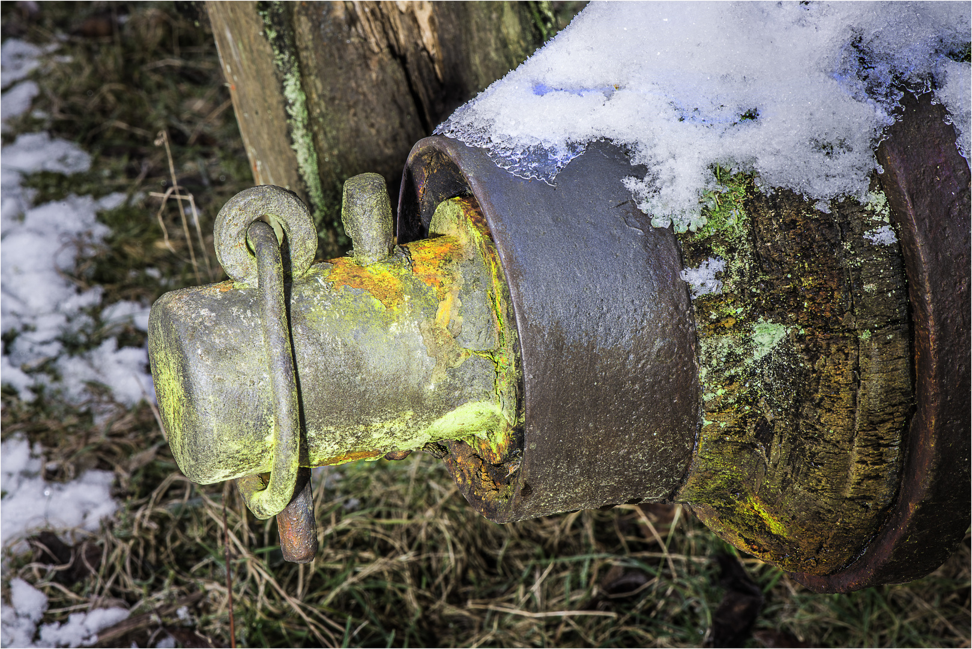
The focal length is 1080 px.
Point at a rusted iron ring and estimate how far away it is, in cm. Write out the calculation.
Position in the image: (275, 216)
Edges: (213, 240), (313, 224)
Apparent size = √((313 - 213)² + (240 - 224)²) = 101 px
Actual size ≈ 4.0 cm
Distance = focal length · actual size / apparent size = 1080 · 4.0 / 101 = 42.8 cm
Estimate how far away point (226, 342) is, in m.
0.413
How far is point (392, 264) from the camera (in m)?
0.449
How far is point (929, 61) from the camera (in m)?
0.459
